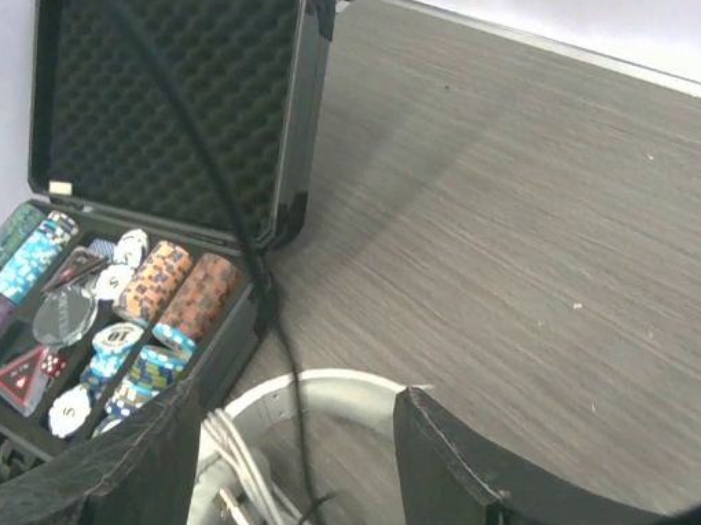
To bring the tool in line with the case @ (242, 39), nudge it left.
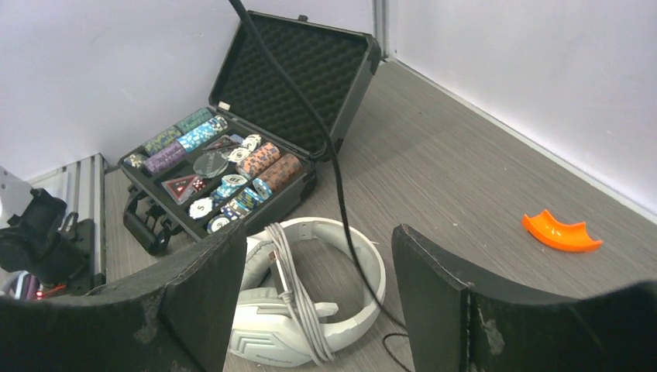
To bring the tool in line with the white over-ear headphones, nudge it left.
